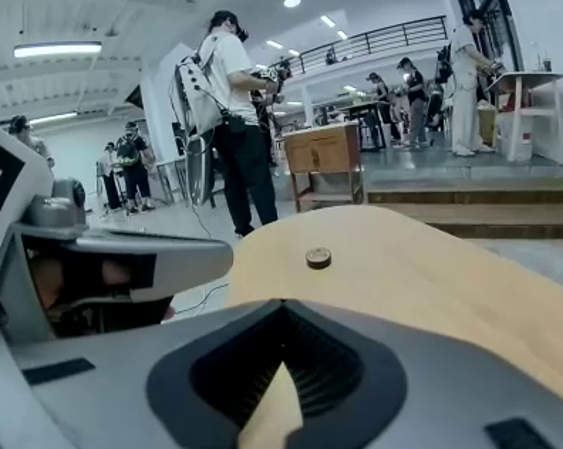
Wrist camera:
**What's the distance between the disc at [317, 260] and the surface at [282, 181]? No need to be exact. (Use "missing" if it's out of view.)**
Roughly 7ft in a straight line.

